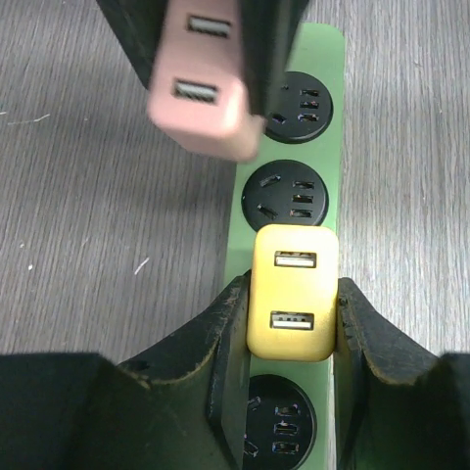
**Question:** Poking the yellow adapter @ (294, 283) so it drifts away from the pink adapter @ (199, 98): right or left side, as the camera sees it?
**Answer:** Left

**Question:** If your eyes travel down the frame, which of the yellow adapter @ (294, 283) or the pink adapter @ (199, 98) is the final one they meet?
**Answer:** The yellow adapter

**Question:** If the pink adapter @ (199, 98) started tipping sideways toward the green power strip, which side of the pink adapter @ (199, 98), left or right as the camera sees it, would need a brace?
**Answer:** Right

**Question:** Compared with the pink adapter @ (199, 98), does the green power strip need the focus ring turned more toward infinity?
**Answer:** Yes

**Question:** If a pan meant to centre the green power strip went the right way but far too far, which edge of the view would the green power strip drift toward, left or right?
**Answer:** Left

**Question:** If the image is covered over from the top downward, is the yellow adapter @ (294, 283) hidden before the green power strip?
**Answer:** No

